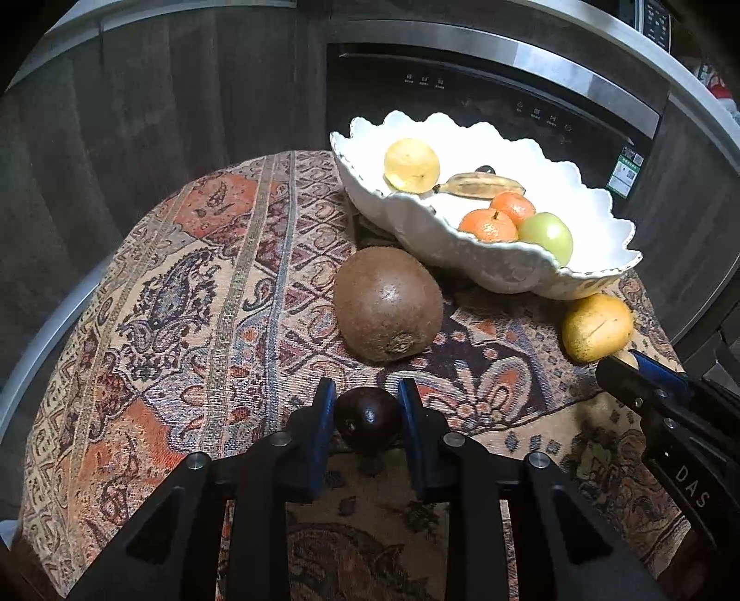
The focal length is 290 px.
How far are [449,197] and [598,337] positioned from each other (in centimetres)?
19.3

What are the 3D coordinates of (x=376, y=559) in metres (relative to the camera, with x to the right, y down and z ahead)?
(0.004, 0.105, 0.089)

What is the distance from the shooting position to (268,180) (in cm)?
28.4

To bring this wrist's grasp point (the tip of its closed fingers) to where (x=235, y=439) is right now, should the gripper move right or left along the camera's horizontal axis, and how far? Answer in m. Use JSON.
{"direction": "left", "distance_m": 0.063}

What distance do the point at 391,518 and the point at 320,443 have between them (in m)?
0.061

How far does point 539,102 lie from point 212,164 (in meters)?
0.531

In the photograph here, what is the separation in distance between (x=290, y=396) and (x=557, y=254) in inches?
7.86

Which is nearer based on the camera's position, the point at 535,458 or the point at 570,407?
the point at 535,458

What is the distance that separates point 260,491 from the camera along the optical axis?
0.176 feet

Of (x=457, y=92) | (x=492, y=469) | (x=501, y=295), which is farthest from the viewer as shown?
(x=457, y=92)

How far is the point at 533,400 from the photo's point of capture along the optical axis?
0.465 ft

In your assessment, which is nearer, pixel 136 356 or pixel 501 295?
pixel 136 356

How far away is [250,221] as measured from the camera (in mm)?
231

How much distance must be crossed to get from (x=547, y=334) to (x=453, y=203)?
156 mm

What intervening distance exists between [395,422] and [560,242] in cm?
17.2

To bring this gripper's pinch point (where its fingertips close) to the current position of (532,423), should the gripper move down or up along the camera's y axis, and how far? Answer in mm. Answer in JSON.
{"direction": "down", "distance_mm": 27}

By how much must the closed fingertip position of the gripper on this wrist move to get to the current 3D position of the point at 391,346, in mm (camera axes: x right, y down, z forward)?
(12, -20, 0)

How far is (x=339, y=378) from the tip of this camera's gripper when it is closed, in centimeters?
2.1

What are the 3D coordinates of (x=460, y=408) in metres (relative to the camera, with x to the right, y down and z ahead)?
(0.050, 0.050, 0.139)

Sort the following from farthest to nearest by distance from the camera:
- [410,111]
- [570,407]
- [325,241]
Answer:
[410,111], [325,241], [570,407]

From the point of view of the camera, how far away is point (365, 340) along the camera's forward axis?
5.14 inches

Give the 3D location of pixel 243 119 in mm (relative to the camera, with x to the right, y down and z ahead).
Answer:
(-211, -333, 370)

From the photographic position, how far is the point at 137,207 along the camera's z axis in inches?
11.21

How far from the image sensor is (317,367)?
14.9 centimetres

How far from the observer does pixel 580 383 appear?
0.484 ft

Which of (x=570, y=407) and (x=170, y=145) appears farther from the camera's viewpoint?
(x=170, y=145)

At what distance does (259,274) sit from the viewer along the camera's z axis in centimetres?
19.0
